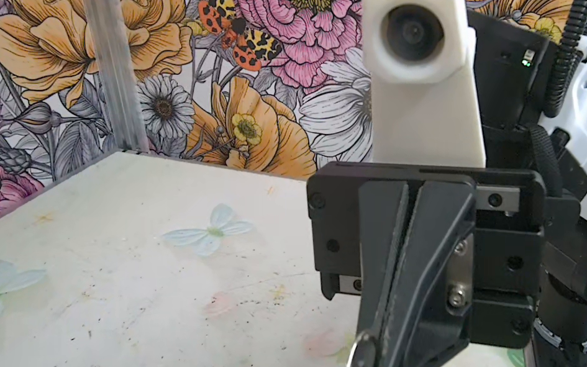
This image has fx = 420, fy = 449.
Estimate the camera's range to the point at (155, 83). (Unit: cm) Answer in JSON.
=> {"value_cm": 87.3}
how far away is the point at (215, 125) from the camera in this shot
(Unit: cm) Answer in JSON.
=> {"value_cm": 86.4}
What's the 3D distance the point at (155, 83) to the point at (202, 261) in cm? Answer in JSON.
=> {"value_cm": 42.1}
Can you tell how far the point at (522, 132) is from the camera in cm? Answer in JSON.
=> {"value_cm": 23.0}
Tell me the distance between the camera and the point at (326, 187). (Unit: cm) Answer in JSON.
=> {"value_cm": 17.8}
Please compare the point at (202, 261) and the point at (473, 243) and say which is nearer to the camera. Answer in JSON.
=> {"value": "point at (473, 243)"}
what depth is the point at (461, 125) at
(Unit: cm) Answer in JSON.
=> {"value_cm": 15.8}
